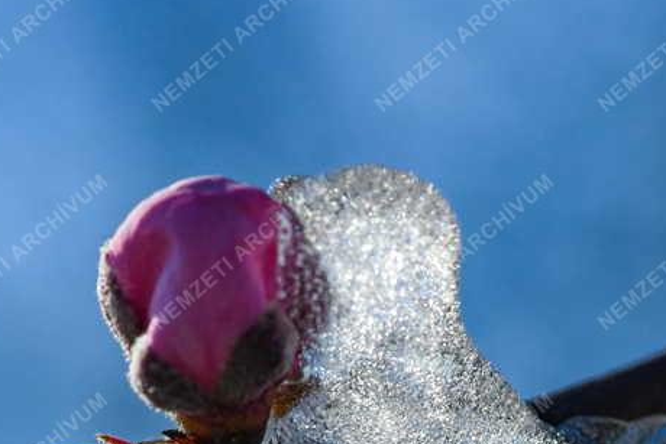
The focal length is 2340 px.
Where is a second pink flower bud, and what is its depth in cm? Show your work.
Location: (206, 300)
Opposite edges: (197, 178), (217, 430)
Span in the image = √((217 − 197)² + (430 − 178)²) = 253 px
Real span ≈ 1.2 cm
Distance = focal length × real span ÷ span in the image = 2340 × 1.2 ÷ 253 = 11.1 cm
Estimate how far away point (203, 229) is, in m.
0.114
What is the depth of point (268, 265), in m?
0.116
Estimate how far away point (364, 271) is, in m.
0.121
